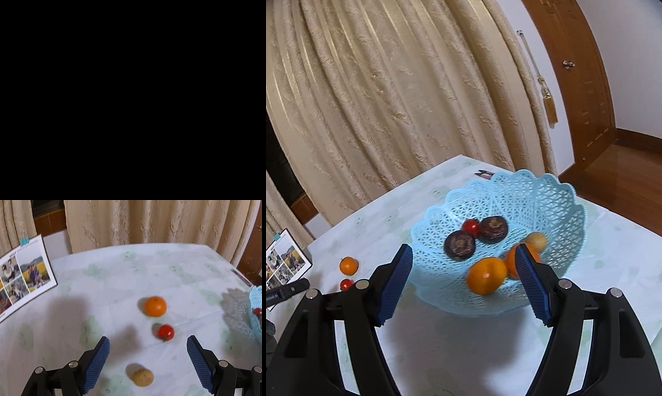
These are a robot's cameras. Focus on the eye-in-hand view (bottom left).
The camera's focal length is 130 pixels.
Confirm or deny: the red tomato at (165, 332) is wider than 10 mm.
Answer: Yes.
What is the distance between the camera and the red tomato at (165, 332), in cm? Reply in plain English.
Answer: The red tomato at (165, 332) appears at a camera distance of 19.5 cm.
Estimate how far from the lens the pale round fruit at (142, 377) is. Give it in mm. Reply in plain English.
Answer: The camera is separated from the pale round fruit at (142, 377) by 144 mm.
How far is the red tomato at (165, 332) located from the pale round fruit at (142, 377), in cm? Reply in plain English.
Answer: The pale round fruit at (142, 377) lies at a distance from the red tomato at (165, 332) of about 7.8 cm.
